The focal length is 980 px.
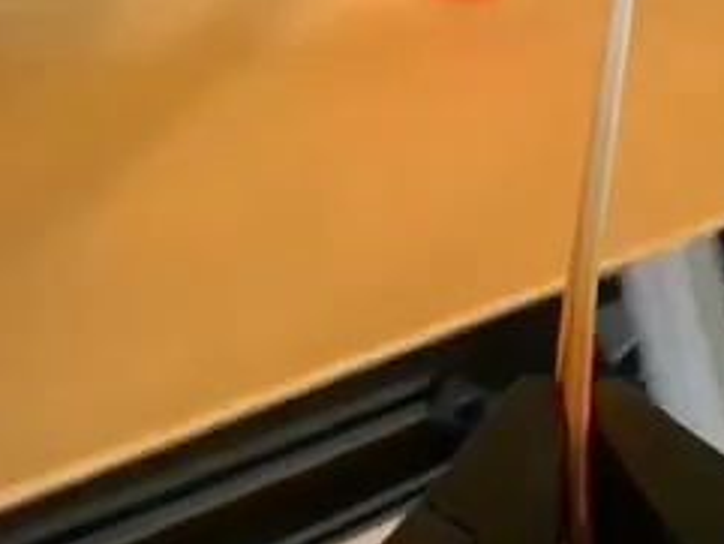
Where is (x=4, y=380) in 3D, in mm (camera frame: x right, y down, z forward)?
(-41, 13, 120)

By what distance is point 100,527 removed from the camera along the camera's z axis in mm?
244

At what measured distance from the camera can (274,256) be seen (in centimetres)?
15.3

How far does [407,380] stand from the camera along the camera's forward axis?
283 millimetres

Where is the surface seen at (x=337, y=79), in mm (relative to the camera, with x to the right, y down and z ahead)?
(-4, -38, 195)

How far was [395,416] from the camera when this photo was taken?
288mm

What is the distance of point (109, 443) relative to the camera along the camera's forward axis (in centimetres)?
11.8

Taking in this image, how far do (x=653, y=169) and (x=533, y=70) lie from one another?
3.7 cm

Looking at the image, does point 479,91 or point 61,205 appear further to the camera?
point 479,91

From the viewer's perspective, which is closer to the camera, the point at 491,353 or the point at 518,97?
the point at 518,97

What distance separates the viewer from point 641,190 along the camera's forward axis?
0.195 metres

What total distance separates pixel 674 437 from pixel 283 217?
89 millimetres

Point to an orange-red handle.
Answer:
[590, 281]

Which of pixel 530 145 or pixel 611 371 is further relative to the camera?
pixel 611 371

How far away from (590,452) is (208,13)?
12.2 cm

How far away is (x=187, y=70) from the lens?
7.11 inches

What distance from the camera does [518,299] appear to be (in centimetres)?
16.0
